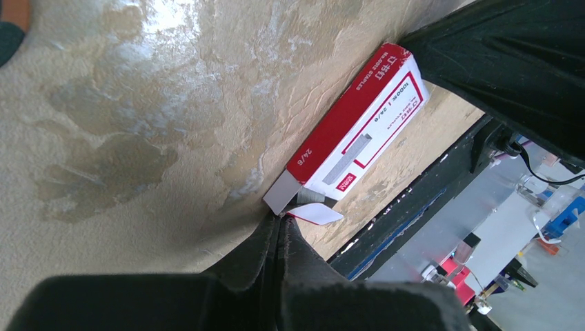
i need the depth for the red-and-white staple box @ <359, 124>
Tell me briefly.
Answer: About 0.121 m from the camera.
What's the distance to pixel <202, 263> from the camera position? Tell me briefly.
Answer: Maybe 0.138 m.
Please tell me the depth of pixel <105, 172> as seen from the camera. Answer in a sentence.
Answer: It's 0.084 m away.
How far into the scene is pixel <479, 259>, counting from the camera? Answer in a sentence.
Answer: The depth is 2.080 m.
How much distance separates the camera from pixel <132, 99>? Answer in a sentence.
Answer: Its depth is about 0.077 m.
What is the depth value of pixel <566, 232>? Tell me briefly.
Answer: 2.263 m.
What distance is there between pixel <170, 203> and the red-and-white staple box @ <359, 124>? Tell me briefly.
Answer: Around 0.078 m.
